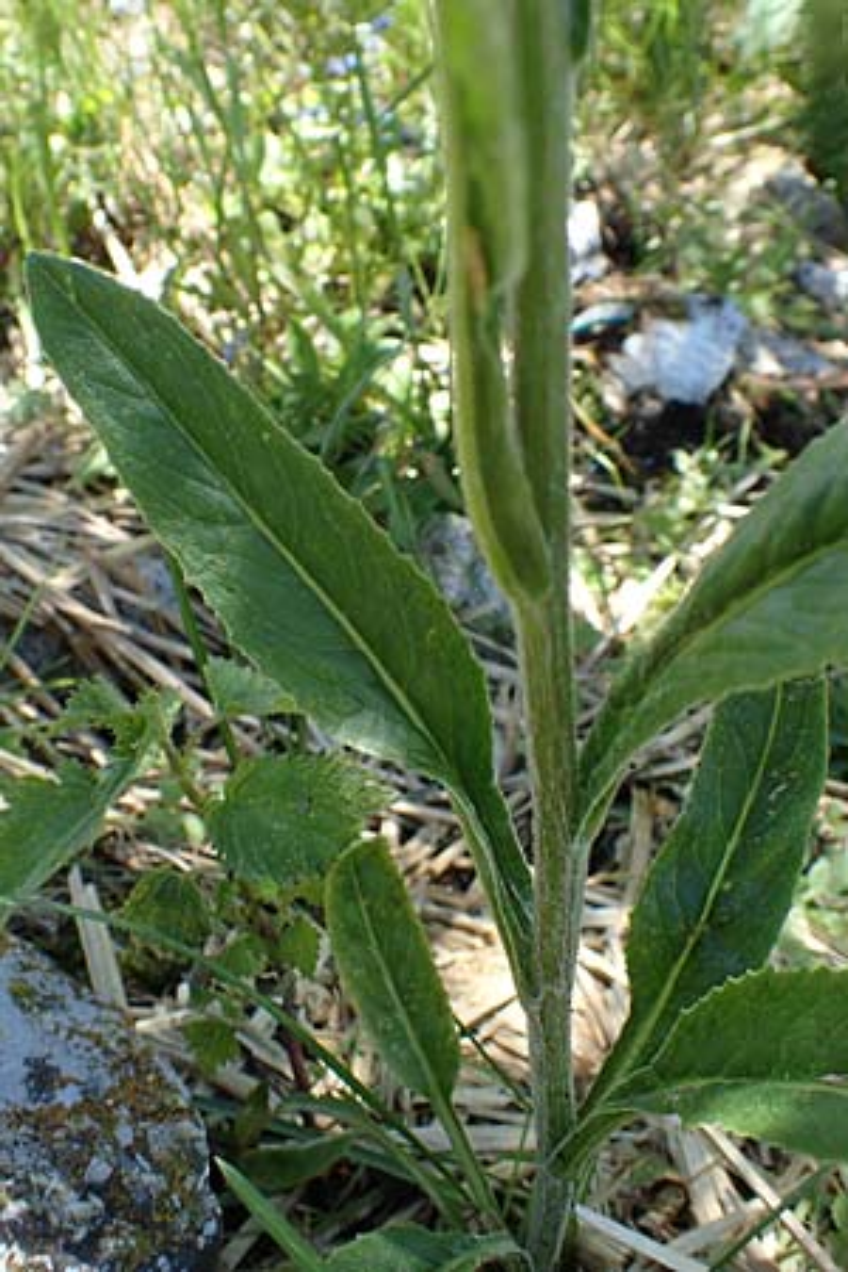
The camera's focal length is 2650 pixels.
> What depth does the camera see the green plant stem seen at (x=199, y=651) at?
54.2 cm.
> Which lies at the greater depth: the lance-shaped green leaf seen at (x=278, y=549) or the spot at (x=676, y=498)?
The spot at (x=676, y=498).
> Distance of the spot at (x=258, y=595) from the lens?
47.2 cm.
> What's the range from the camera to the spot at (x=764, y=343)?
80.3 cm.
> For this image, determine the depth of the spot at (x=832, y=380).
78.6 cm.
